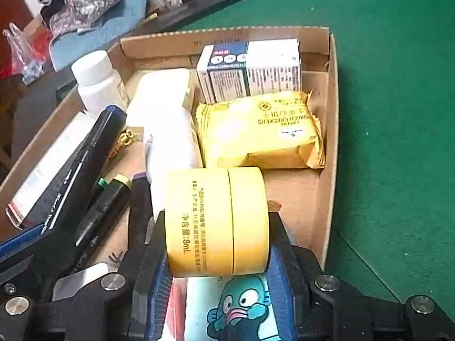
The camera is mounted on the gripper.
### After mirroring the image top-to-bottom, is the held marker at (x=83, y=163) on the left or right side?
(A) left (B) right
A

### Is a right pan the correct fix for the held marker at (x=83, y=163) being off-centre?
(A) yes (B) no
B

